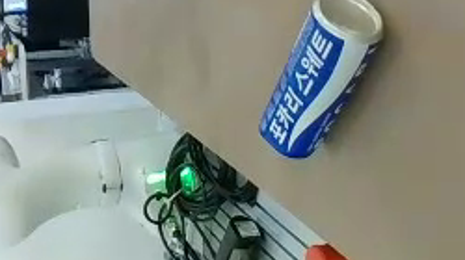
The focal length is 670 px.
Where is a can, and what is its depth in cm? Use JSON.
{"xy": [337, 41], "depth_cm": 43.3}
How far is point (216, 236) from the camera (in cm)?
110.3
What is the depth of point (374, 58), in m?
0.473
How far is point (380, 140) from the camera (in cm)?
47.9
